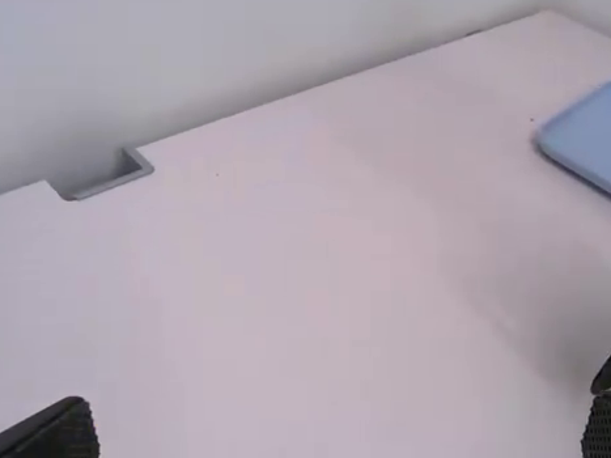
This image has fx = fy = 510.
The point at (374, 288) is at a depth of 0.333 meters.
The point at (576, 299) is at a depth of 0.356 meters.
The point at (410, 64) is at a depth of 0.578 meters.
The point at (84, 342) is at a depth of 0.276 meters.
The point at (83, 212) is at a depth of 0.342 meters.
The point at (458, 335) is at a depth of 0.316 meters.
